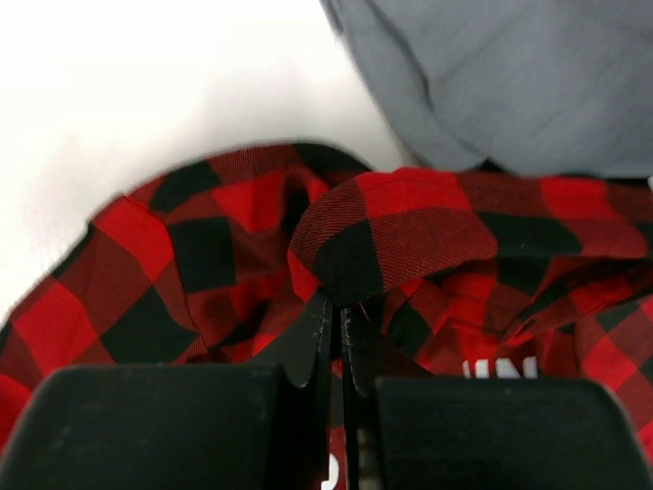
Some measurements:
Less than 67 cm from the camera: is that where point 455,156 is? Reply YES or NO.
YES
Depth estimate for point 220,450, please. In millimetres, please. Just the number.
31
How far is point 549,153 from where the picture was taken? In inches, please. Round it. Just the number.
11
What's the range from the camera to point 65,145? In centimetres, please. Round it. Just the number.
24
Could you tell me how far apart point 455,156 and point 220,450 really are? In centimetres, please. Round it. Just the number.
27
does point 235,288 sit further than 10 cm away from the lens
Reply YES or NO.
YES
